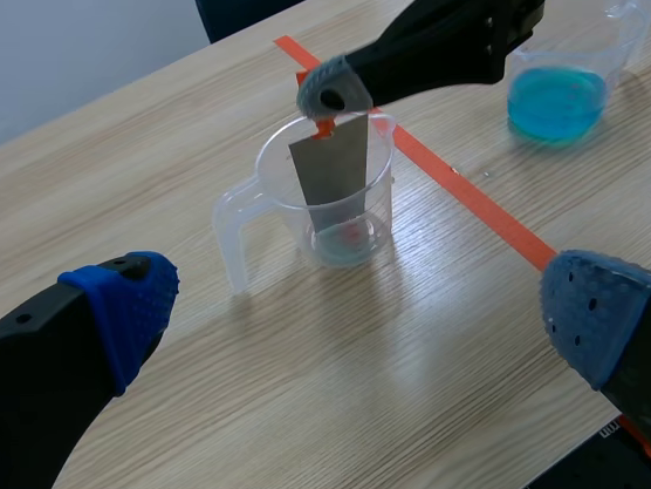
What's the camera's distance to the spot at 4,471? The camera is separated from the spot at 4,471 by 67 millimeters.
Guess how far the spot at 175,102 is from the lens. By my estimate, the spot at 175,102 is 547 millimeters from the camera.
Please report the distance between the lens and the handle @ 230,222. The handle @ 230,222 sits 326 millimeters from the camera.
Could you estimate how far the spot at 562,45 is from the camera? The camera depth at the spot at 562,45 is 402 millimeters.
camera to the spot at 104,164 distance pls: The spot at 104,164 is at a depth of 498 millimeters.
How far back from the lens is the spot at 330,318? The camera depth at the spot at 330,318 is 331 millimeters.
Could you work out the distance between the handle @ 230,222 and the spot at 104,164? Between the handle @ 230,222 and the spot at 104,164, the distance is 254 millimeters.
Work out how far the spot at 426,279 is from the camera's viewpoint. The range from the camera to the spot at 426,279 is 335 millimeters.
